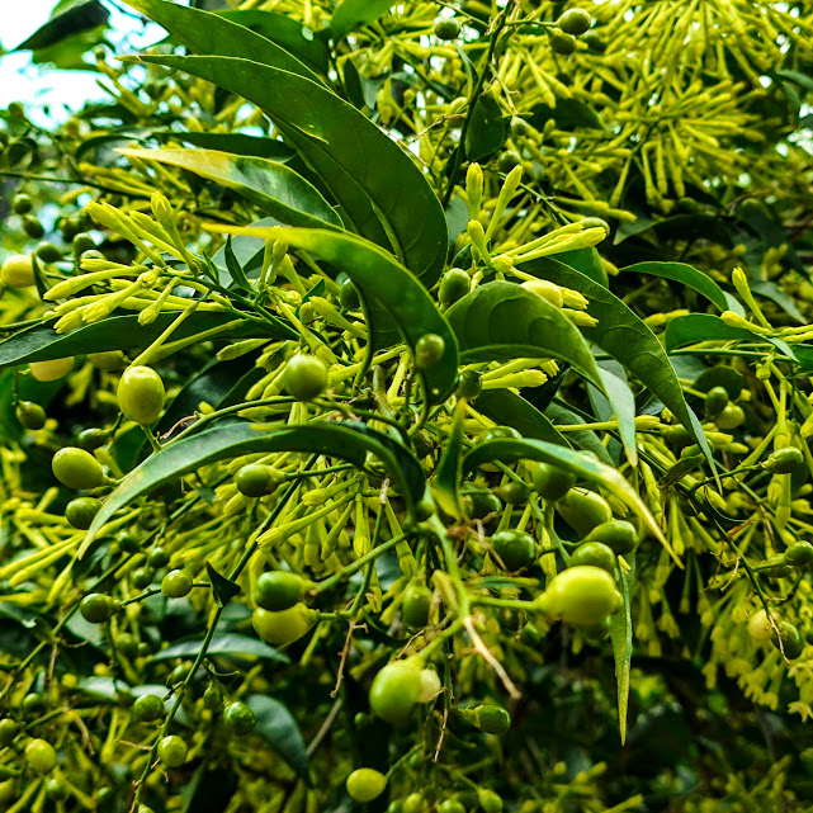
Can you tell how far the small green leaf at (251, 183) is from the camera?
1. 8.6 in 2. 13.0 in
1. 8.6 in
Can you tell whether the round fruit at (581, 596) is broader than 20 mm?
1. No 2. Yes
1. No
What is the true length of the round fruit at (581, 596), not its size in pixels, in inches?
0.5 in.
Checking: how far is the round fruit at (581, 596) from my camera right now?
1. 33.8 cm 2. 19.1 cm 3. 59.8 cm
2. 19.1 cm
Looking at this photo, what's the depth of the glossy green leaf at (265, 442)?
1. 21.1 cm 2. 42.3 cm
1. 21.1 cm
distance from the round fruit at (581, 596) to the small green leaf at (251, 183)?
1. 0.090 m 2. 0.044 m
1. 0.090 m
